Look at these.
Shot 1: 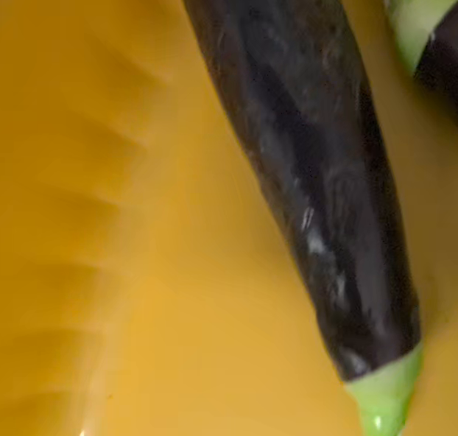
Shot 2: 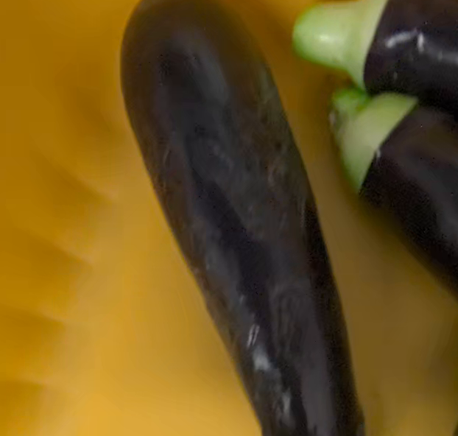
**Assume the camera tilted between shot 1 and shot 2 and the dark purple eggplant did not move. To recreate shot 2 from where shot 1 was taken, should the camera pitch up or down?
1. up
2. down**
1. up

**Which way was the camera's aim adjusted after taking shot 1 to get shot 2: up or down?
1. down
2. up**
2. up

